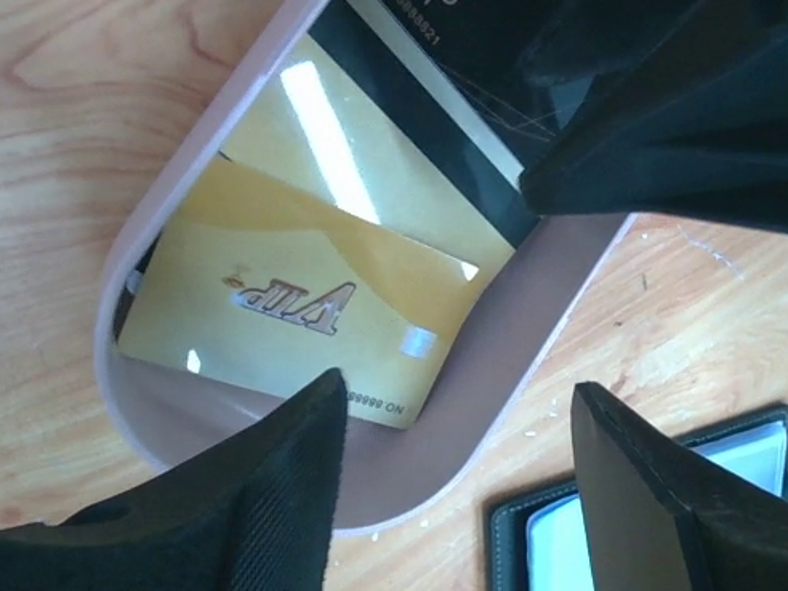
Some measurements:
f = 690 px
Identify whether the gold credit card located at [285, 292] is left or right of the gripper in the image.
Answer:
left
